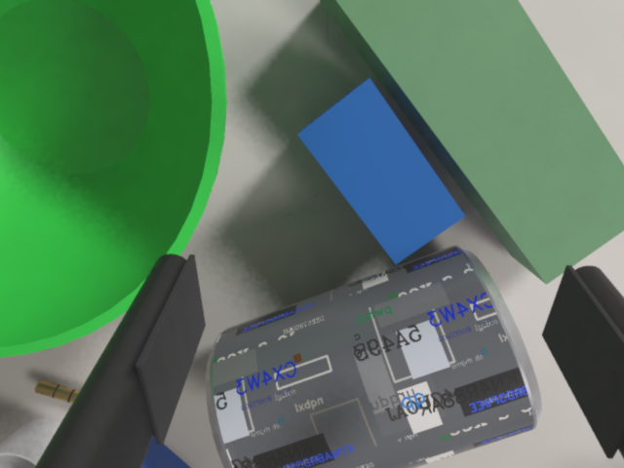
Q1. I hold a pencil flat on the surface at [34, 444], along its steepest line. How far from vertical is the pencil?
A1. Around 3 degrees

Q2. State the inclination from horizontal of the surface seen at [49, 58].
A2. Around 0 degrees

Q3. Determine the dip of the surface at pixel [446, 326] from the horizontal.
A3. Around 42 degrees

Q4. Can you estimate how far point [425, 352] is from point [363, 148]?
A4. Around 0.071 meters

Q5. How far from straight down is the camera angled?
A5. Around 16 degrees

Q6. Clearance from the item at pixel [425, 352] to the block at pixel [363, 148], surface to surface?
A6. Around 0.006 meters

